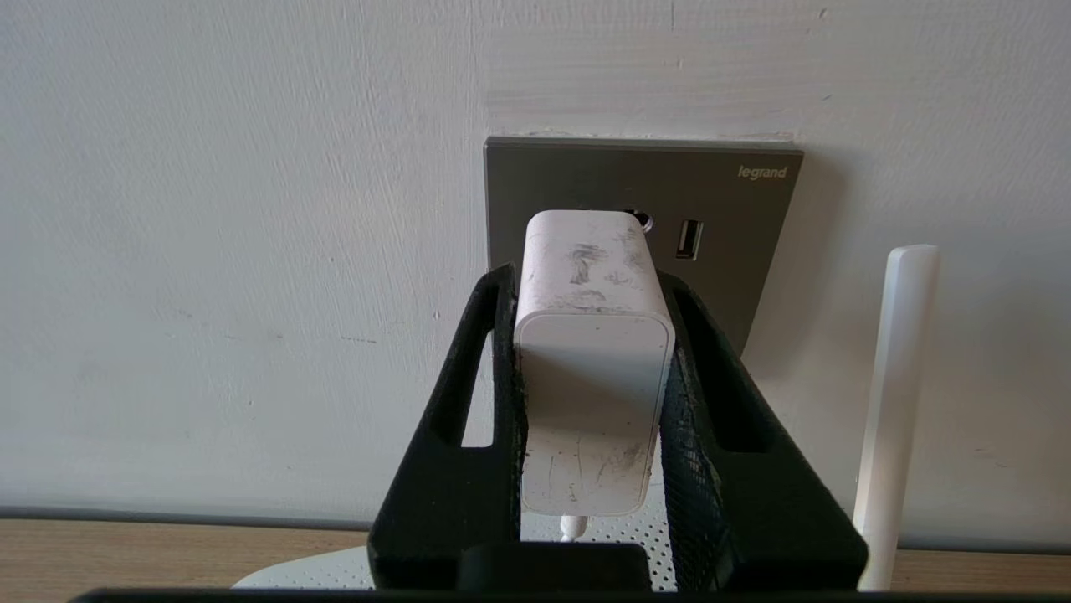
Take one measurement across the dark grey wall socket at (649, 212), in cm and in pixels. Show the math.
Actual size ≈ 9.1 cm
Opposite edges: (484, 160), (774, 252)
Size in pixels = √((774 − 484)² + (252 − 160)²) = 304 px
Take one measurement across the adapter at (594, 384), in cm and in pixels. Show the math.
Actual size ≈ 6.9 cm
Opposite edges: (594, 210), (594, 516)
Size in pixels = 516 − 210 = 306 px
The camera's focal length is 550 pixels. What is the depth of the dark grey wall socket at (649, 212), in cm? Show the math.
Distance from the camera = focal length × actual size ÷ size in pixels = 550 × 9.1 ÷ 304 = 16.5 cm
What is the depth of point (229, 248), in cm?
18.4
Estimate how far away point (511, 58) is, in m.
0.14
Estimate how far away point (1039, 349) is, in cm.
19.2
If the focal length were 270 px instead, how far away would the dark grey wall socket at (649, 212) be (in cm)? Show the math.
Distance from the camera = focal length × actual size ÷ size in pixels = 270 × 9.1 ÷ 304 = 8.1 cm
